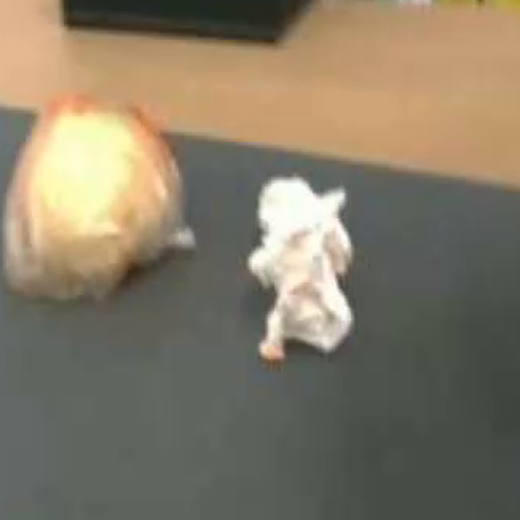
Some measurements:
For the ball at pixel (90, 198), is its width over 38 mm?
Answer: yes
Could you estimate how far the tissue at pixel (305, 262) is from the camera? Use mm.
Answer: about 319 mm
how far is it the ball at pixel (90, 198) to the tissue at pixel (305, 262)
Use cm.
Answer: about 10.4 cm
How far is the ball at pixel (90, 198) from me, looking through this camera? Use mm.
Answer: about 361 mm
